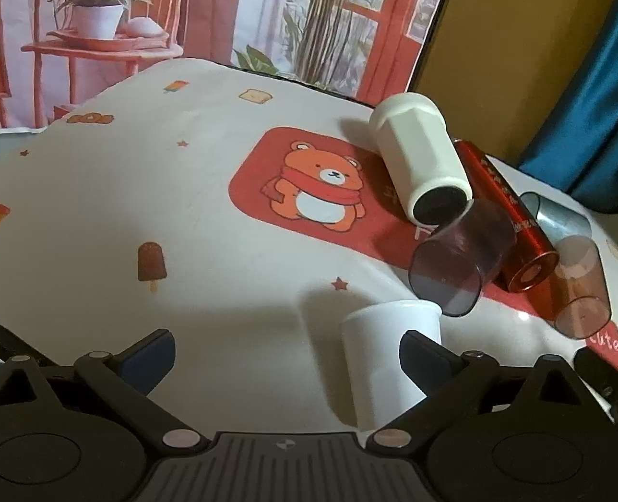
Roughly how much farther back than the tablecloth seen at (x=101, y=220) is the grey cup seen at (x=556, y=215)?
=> Depth difference is 7.5 cm.
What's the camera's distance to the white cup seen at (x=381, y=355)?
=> The depth is 18.0 cm.
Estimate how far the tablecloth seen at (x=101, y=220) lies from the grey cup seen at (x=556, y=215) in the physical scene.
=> My estimate is 44.9 cm.
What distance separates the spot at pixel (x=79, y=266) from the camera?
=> It's 21.9 cm away.
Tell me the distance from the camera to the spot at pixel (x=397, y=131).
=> The depth is 34.2 cm.
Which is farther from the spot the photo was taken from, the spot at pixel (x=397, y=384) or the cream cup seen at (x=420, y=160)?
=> The cream cup seen at (x=420, y=160) sits farther back.
